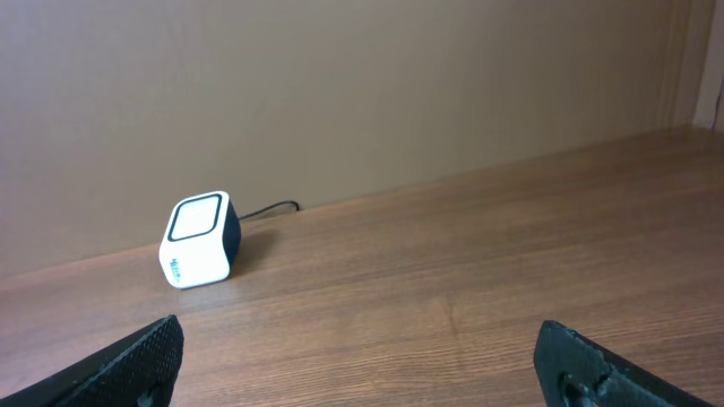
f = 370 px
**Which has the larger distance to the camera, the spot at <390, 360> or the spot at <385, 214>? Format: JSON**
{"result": "spot at <385, 214>"}

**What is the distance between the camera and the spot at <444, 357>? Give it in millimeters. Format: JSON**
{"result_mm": 305}

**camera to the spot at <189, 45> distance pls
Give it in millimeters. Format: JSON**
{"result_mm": 524}

